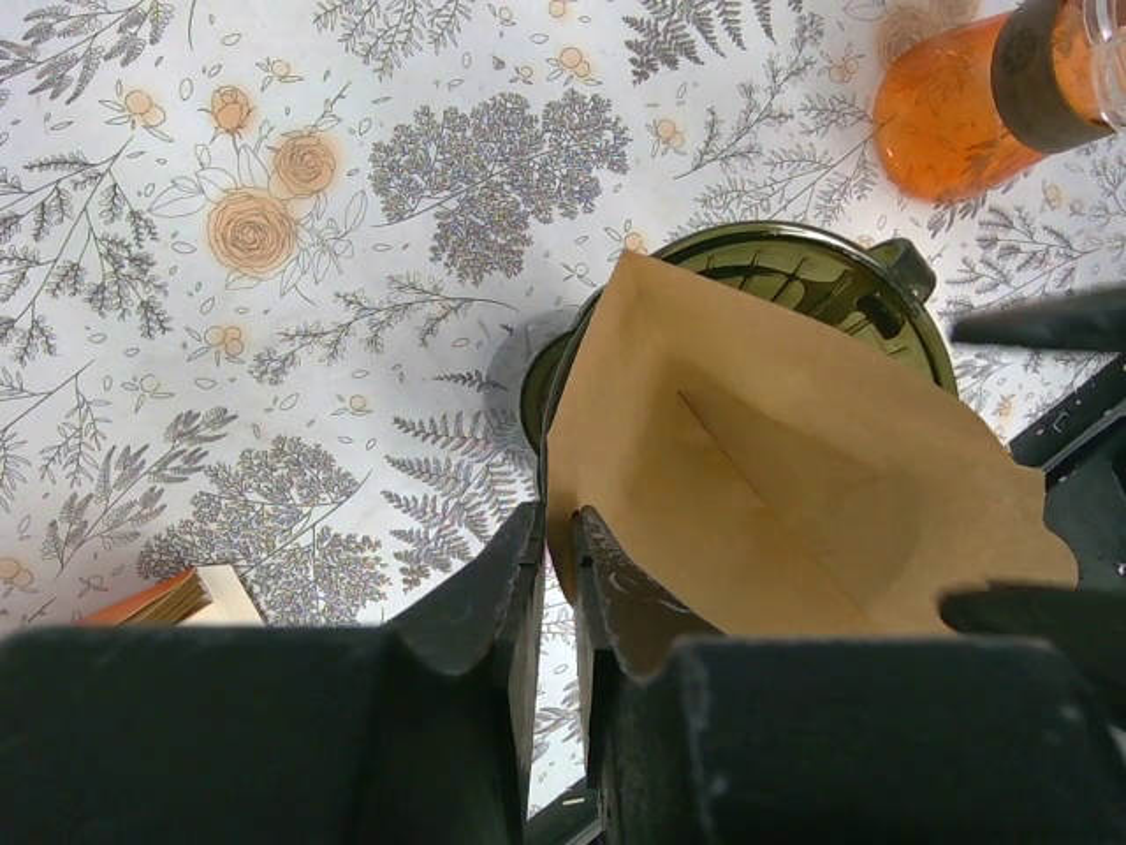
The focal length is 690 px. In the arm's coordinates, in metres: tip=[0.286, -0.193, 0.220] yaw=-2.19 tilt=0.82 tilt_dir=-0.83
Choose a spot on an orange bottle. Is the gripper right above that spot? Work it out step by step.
Orange bottle: at (994, 95)
Where the gripper would land: (556, 517)
Gap right in the picture ≈ 0.230 m
Gap up in the picture ≈ 0.163 m
Picture right, in the arm's axes = (cos(yaw), sin(yaw)) = (cos(-2.19), sin(-2.19)) = (-0.580, -0.814)
Picture up, in the arm's axes = (-sin(yaw), cos(yaw)) = (0.814, -0.580)
Move = gap right × picture right + gap up × picture up = 0.230 × (-0.580, -0.814) + 0.163 × (0.814, -0.580) = (-0.001, -0.282) m
Target = tip + move = (0.286, -0.193) + (-0.001, -0.282) = (0.285, -0.475) m
Distance to move = √((-0.001)² + (-0.282)²) = 0.282 m
Lined up (within 0.02 m)? 0.282 ≥ 0.02, so no
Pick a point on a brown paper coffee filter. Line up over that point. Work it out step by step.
Brown paper coffee filter: at (796, 483)
Where the gripper would land: (556, 517)
Gap right in the picture ≈ 0.070 m
Gap up in the picture ≈ 0.003 m
Picture right, in the arm's axes = (cos(yaw), sin(yaw)) = (cos(-2.19), sin(-2.19)) = (-0.580, -0.814)
Picture up, in the arm's axes = (-sin(yaw), cos(yaw)) = (0.814, -0.580)
Move = gap right × picture right + gap up × picture up = 0.070 × (-0.580, -0.814) + 0.003 × (0.814, -0.580) = (-0.038, -0.059) m
Target = tip + move = (0.286, -0.193) + (-0.038, -0.059) = (0.248, -0.252) m
Distance to move = √((-0.038)² + (-0.059)²) = 0.070 m
Already lined up (within 0.02 m)? 0.070 ≥ 0.02, so no
